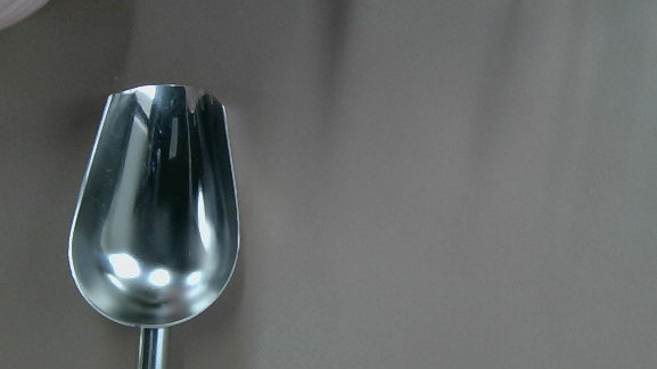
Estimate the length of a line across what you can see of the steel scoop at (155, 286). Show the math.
Actual size ≈ 8.4 cm
Edge pixels: (70, 266), (214, 300)
Apparent size = √((214 − 70)² + (300 − 266)²) = 148 px
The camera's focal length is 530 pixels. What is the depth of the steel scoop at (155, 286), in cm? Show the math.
Distance from the camera = focal length × actual size / apparent size = 530 × 8.4 / 148 = 30.1 cm
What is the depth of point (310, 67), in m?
0.34
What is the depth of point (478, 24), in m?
0.34
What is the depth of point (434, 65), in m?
0.34
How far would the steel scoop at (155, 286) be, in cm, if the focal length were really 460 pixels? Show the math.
Distance from the camera = focal length × actual size / apparent size = 460 × 8.4 / 148 = 26.1 cm
